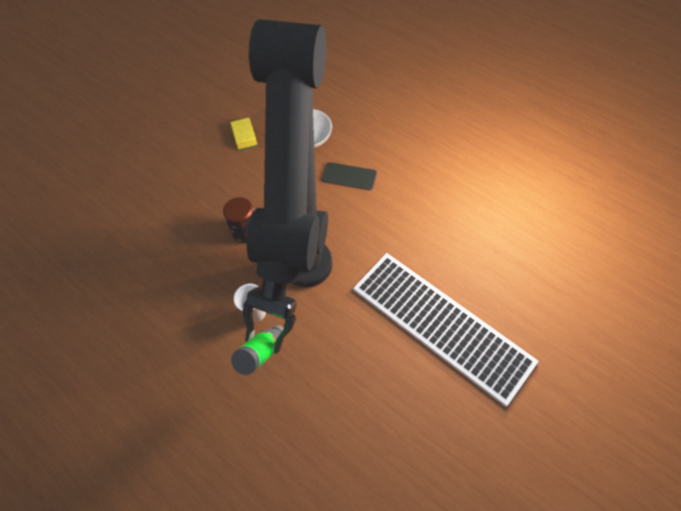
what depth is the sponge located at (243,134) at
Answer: The scene depth at the sponge located at (243,134) is 1.47 metres.
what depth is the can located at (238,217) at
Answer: The scene depth at the can located at (238,217) is 1.23 metres.
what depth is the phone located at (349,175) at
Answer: The scene depth at the phone located at (349,175) is 1.42 metres.
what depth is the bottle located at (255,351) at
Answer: The scene depth at the bottle located at (255,351) is 0.89 metres.
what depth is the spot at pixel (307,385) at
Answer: The scene depth at the spot at pixel (307,385) is 1.13 metres.
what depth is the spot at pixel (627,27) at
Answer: The scene depth at the spot at pixel (627,27) is 1.70 metres.
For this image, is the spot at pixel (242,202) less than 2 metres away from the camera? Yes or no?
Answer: Yes
